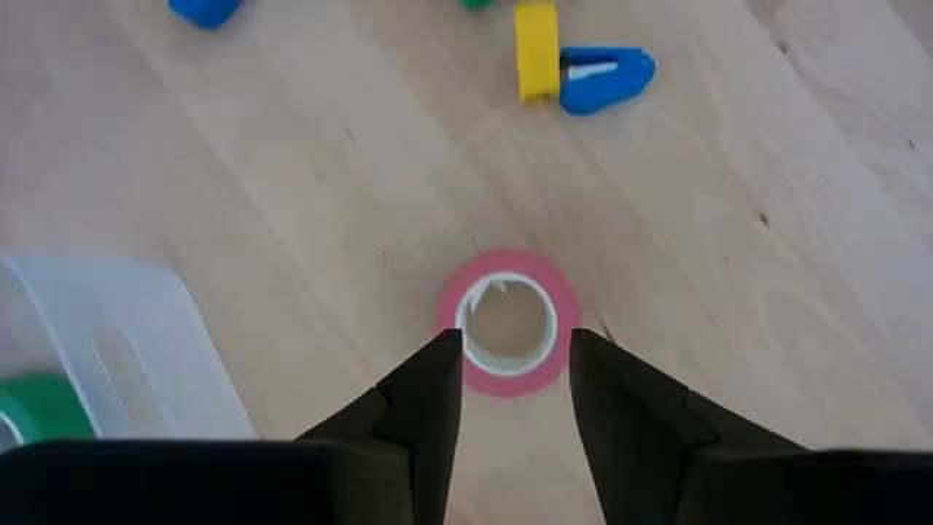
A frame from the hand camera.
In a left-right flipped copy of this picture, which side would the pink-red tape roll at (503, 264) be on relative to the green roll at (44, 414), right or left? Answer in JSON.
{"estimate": "left"}
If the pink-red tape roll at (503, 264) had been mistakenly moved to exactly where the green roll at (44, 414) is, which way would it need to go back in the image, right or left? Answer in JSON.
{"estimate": "right"}
